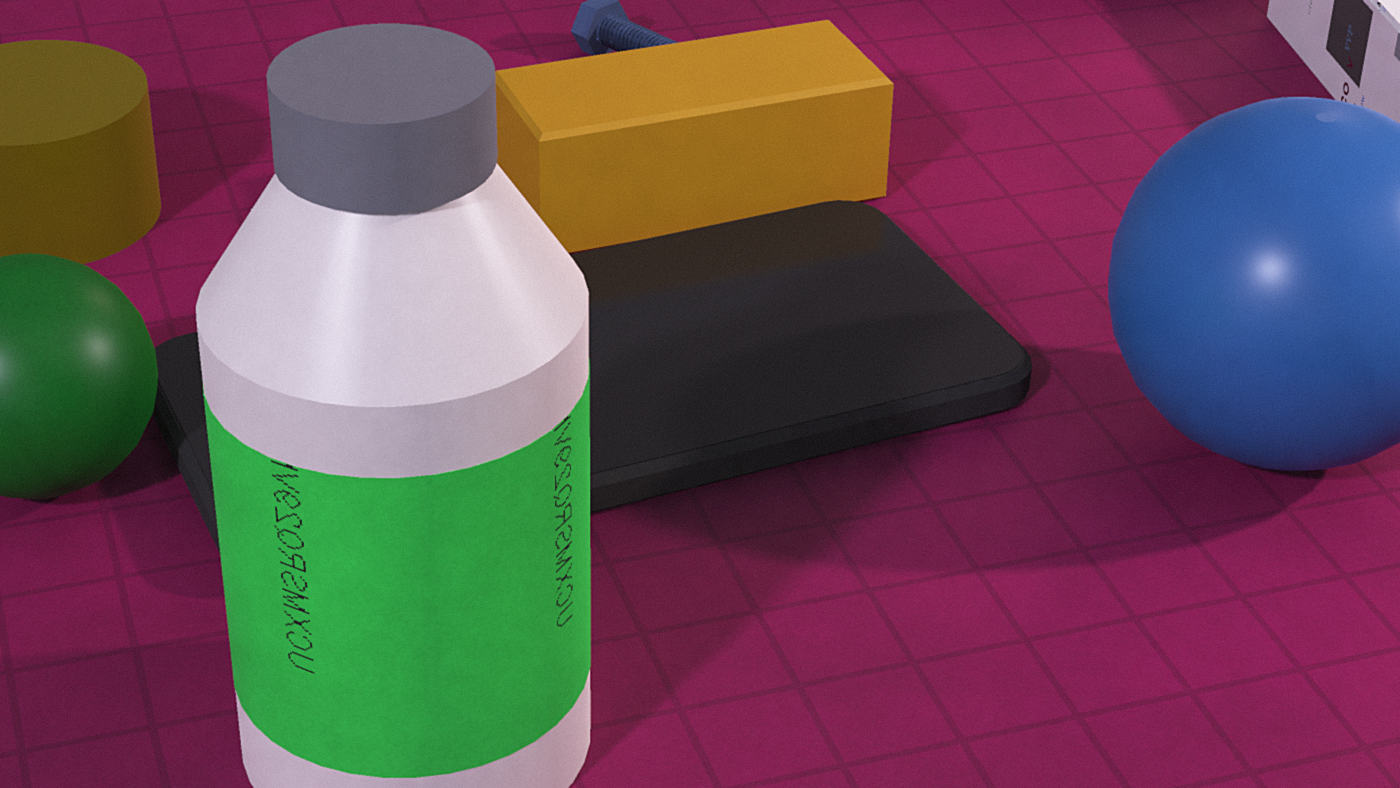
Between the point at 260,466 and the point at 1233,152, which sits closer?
the point at 260,466

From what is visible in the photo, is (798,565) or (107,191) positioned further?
(107,191)

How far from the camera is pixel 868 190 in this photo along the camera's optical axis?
0.539 meters

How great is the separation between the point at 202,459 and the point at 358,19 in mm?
200

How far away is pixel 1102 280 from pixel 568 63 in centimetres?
12.0

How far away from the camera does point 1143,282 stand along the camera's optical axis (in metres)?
0.435

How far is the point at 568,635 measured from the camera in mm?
369

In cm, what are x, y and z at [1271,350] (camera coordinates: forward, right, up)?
(42.1, 9.6, 0.7)

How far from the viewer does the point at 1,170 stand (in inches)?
19.56

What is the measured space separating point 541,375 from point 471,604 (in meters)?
0.035

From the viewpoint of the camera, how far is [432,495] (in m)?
0.337

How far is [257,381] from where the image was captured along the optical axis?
13.08 inches

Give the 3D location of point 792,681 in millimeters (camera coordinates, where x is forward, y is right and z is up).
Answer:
(407, 15, -47)

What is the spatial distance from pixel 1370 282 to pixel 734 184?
0.499 ft

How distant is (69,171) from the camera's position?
1.642ft

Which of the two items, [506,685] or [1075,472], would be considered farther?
[1075,472]

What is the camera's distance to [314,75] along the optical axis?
13.01 inches

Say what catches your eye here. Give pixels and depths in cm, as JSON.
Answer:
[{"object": "block", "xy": [694, 133], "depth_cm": 51.4}, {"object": "bolt", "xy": [611, 29], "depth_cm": 59.1}]
